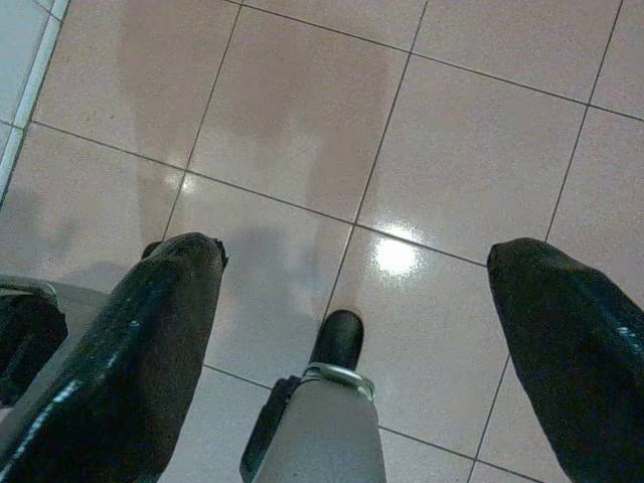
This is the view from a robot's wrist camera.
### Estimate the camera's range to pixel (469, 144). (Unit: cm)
About 62.3 cm

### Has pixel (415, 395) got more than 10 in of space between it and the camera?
Yes

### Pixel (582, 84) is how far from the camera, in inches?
About 24.3 in

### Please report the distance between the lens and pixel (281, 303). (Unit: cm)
About 63.2 cm

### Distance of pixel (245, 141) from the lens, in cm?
About 64.4 cm

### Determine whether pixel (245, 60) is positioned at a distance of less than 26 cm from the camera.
No

